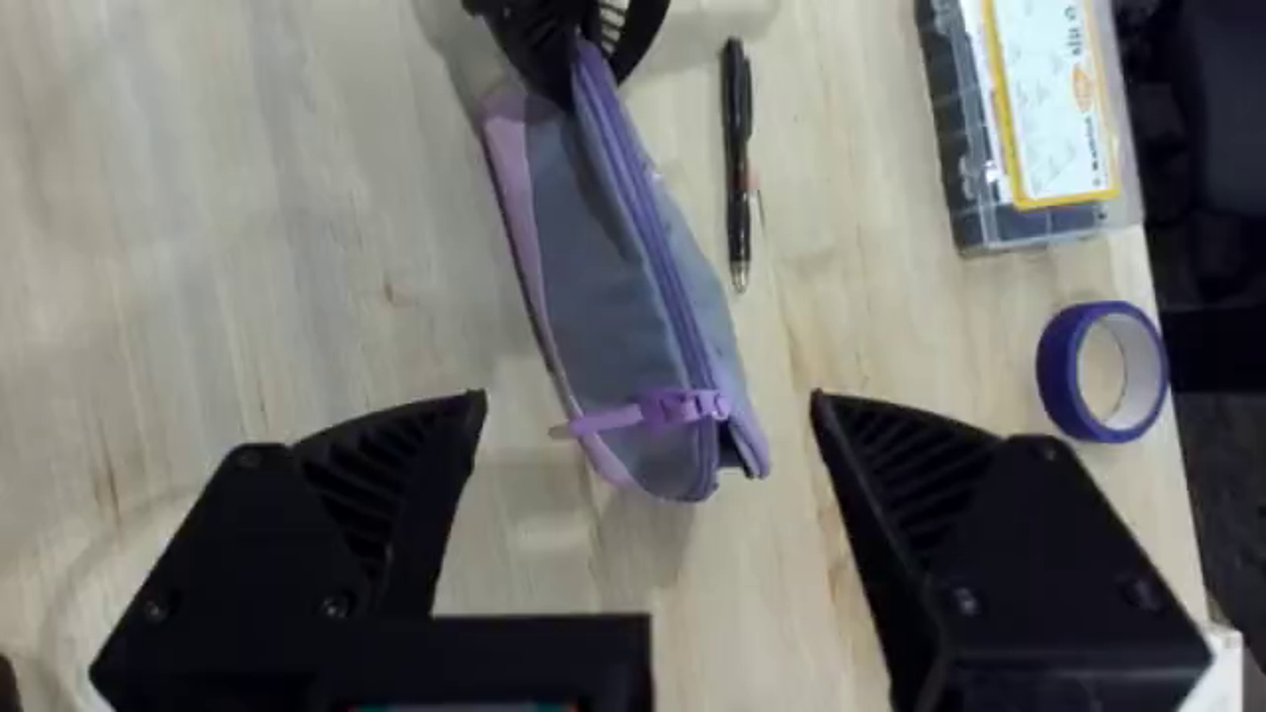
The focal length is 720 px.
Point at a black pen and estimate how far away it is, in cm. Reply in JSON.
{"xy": [736, 66], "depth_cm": 40.7}
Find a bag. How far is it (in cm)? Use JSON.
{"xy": [622, 285], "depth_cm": 30.1}
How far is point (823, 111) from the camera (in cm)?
43.8
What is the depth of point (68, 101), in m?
0.31
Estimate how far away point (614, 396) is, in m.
0.33
